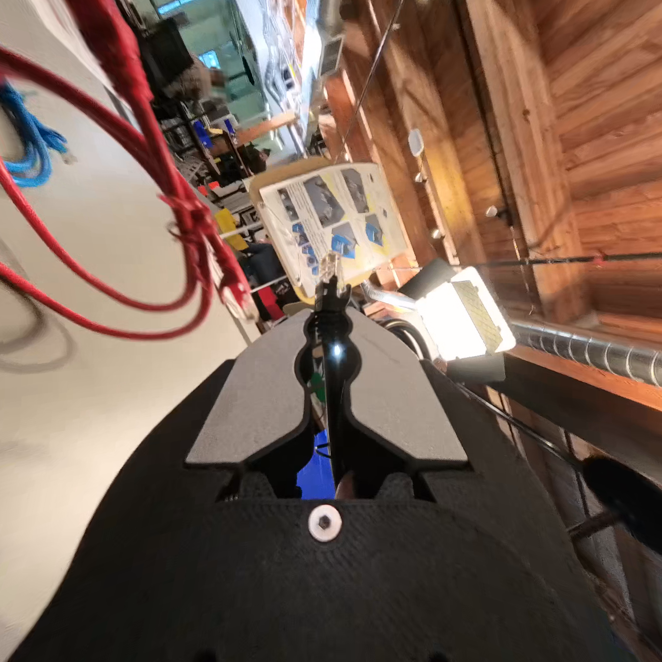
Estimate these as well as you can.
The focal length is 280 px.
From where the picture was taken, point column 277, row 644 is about 0.04 metres away.
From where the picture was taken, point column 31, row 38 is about 0.32 metres away.
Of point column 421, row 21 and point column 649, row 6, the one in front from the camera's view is point column 649, row 6.
